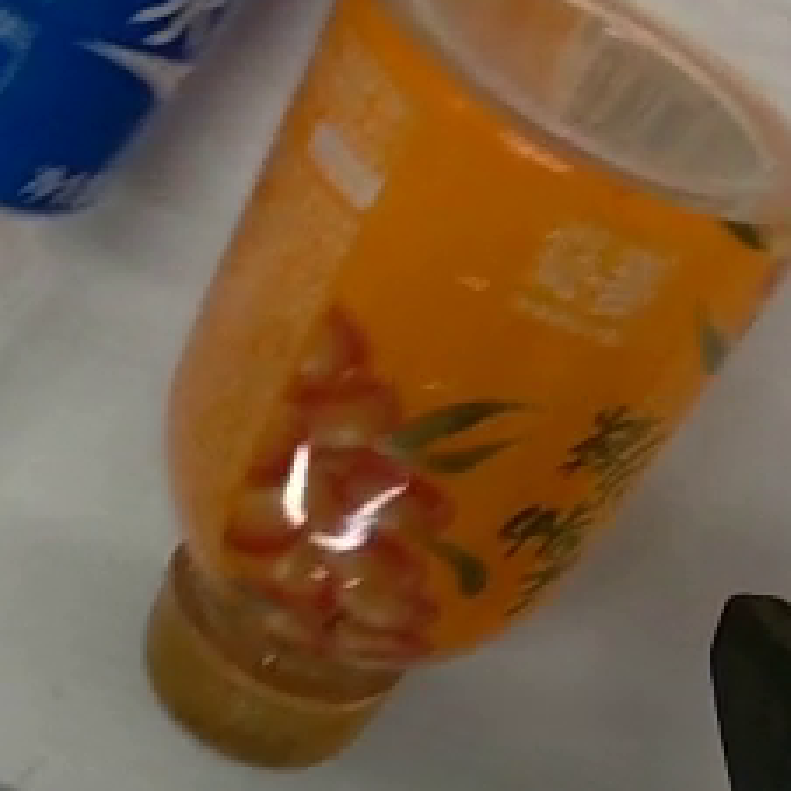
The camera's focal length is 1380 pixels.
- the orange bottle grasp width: 6 cm
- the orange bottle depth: 14 cm
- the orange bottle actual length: 12 cm
